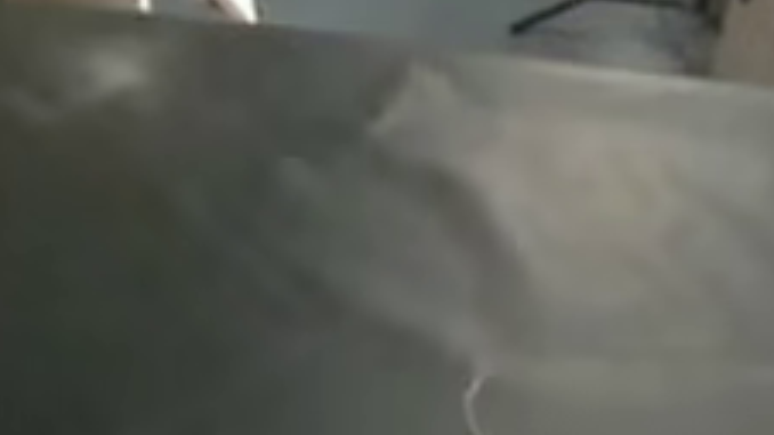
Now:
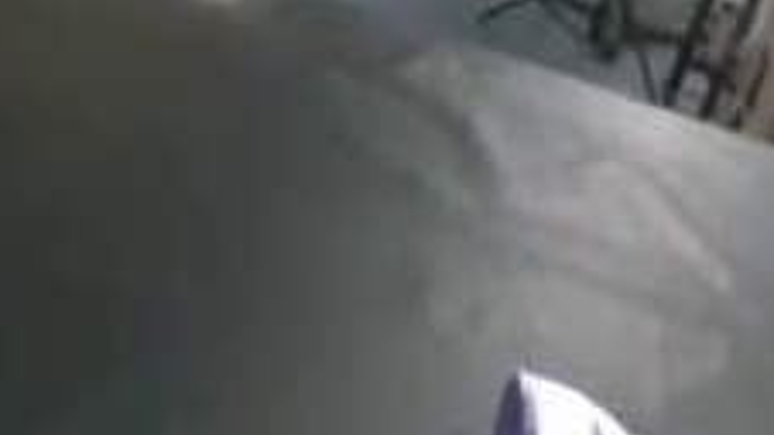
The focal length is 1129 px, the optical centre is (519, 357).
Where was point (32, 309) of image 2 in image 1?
out of view
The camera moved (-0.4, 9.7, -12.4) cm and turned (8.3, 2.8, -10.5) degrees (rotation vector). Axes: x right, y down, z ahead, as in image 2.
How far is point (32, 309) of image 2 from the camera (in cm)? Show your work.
Match in image 1: out of view, so can't triangulate
Estimated depth: about 28.9 cm
